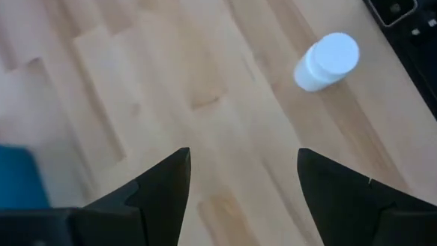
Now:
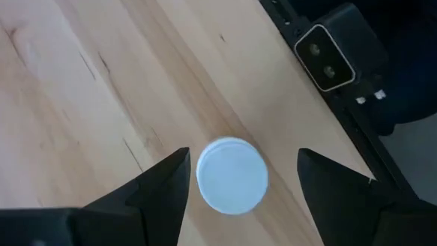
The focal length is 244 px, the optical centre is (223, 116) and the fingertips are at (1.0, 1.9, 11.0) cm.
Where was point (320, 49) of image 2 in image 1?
out of view
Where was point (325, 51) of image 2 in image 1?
out of view
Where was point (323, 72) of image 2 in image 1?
[390, 10]
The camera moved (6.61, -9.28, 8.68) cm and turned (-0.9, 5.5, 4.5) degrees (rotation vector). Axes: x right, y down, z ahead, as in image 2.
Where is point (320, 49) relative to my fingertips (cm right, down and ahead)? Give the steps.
In image 1: out of view, so can't triangulate
Depth ≈ 16.1 cm
Right of the camera = (x - centre x) · depth / focal length = (320 - 223) · 16.1 / 244 = 6.4 cm
Down from the camera = (y - centre y) · depth / focal length = (49 - 116) · 16.1 / 244 = -4.4 cm
Offset = (right, down, depth) - fingertips = (6.4, -4.4, 16.1) - (1.0, 1.9, 11.0) = (5.4, -6.3, 5.1) cm
Is that point where the fingertips would close? no
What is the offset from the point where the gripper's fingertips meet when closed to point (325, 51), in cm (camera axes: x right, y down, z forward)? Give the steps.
In image 1: out of view, so can't triangulate
Depth ≈ 15.8 cm
Right of the camera = (x - centre x) · depth / focal length = (325 - 223) · 15.8 / 244 = 6.6 cm
Down from the camera = (y - centre y) · depth / focal length = (51 - 116) · 15.8 / 244 = -4.2 cm
Offset = (right, down, depth) - fingertips = (6.6, -4.2, 15.8) - (1.0, 1.9, 11.0) = (5.6, -6.1, 4.8) cm
Is that point where the fingertips would close? no
